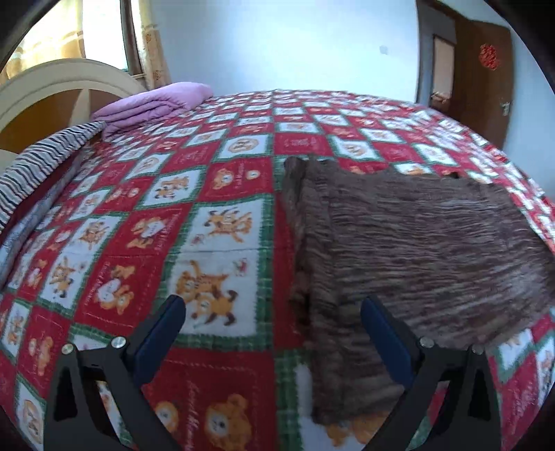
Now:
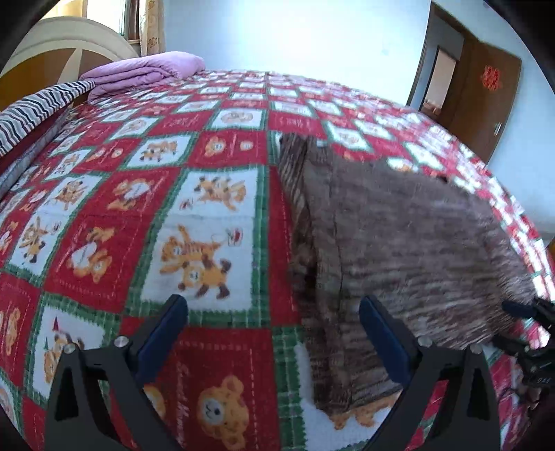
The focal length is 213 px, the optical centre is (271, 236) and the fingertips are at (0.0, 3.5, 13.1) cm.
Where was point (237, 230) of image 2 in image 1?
[243, 261]
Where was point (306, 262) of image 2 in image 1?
[305, 289]
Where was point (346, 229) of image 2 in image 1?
[342, 242]
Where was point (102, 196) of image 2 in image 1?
[122, 236]
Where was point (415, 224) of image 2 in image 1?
[422, 229]
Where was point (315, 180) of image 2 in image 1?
[313, 197]
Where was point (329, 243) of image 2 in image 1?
[323, 258]
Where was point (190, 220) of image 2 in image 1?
[201, 255]
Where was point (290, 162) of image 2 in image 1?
[293, 186]
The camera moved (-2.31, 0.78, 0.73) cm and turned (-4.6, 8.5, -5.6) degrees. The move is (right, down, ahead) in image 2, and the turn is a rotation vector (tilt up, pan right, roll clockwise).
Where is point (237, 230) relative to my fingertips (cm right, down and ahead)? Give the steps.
In image 1: (243, 261)
Lens distortion: small
Without the rotation = (243, 261) rotated by (4.6, -8.5, 5.6) degrees = (209, 240)
Parallax in x = 209 - 237 = -28 px
Pixels from centre = 209 - 271 = -62 px
Depth = (focal length * move right - pixels from centre * move ahead) / parallax = (213 * (-2.31) - (-62) * 0.73) / (-28) = (-492.03 - (-45.26)) / (-28) = -446.77 / (-28) = 16.0 cm
Right of the camera = (x - centre x) * depth / focal length = (237 - 271) * 16.0 / 213 = -2.6 cm
Down from the camera = (y - centre y) * depth / focal length = (230 - 236) * 16.0 / 213 = -0.5 cm
From the fingertips = (right, down, depth) - fingertips = (-2.6, -0.5, 16.0) - (0.0, 3.5, 13.1) = (-2.6, -4.0, 2.9) cm
Would the fingertips close on that exact spot? no
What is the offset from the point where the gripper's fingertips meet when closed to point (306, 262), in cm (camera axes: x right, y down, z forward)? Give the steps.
In image 1: (305, 289)
Lens distortion: small
Without the rotation = (305, 289) rotated by (4.6, -8.5, 5.6) degrees = (269, 272)
Parallax in x = 269 - 306 = -37 px
Pixels from centre = 269 - 271 = -2 px
Depth = (focal length * move right - pixels from centre * move ahead) / parallax = (213 * (-2.31) - (-2) * 0.73) / (-37) = (-492.03 - (-1.46)) / (-37) = -490.57 / (-37) = 13.3 cm
Right of the camera = (x - centre x) * depth / focal length = (306 - 271) * 13.3 / 213 = 2.2 cm
Down from the camera = (y - centre y) * depth / focal length = (262 - 236) * 13.3 / 213 = 1.6 cm
From the fingertips = (right, down, depth) - fingertips = (2.2, 1.6, 13.3) - (0.0, 3.5, 13.1) = (2.2, -1.9, 0.2) cm
Would the fingertips close on that exact spot? maybe
